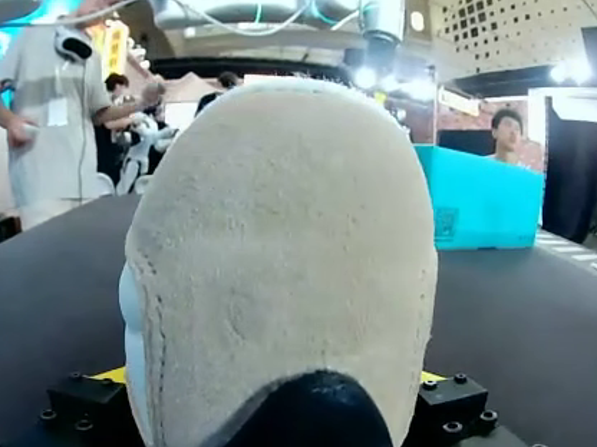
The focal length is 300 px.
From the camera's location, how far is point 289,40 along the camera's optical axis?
5849 mm

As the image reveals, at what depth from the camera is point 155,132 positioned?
2776 millimetres

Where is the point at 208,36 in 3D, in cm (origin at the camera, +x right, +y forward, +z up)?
(-189.6, 570.4, 431.9)

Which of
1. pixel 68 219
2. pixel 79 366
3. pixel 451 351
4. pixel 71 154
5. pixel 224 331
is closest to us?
pixel 224 331

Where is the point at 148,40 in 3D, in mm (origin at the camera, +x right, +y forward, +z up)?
(-3275, 5400, 4332)

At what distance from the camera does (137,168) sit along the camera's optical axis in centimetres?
291.6

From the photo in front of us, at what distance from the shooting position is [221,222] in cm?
4.9

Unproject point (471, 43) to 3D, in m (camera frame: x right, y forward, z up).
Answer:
(4.020, 5.175, 4.181)

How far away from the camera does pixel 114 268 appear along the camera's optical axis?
0.265 m

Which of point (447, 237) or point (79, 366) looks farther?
point (447, 237)

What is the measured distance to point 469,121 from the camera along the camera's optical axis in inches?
214.53

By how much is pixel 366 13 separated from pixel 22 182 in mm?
1054

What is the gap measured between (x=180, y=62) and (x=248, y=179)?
736.2 cm

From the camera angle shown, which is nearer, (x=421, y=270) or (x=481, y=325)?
(x=421, y=270)

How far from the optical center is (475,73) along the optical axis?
5.357m

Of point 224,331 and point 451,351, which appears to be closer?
point 224,331

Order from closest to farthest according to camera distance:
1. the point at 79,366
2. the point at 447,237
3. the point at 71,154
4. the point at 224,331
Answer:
the point at 224,331 → the point at 79,366 → the point at 447,237 → the point at 71,154

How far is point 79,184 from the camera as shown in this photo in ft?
2.692

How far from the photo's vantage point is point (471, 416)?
61 millimetres

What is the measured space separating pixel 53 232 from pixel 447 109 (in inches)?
260.53

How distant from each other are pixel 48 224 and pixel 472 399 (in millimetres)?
660

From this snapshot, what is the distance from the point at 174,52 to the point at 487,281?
7363 mm
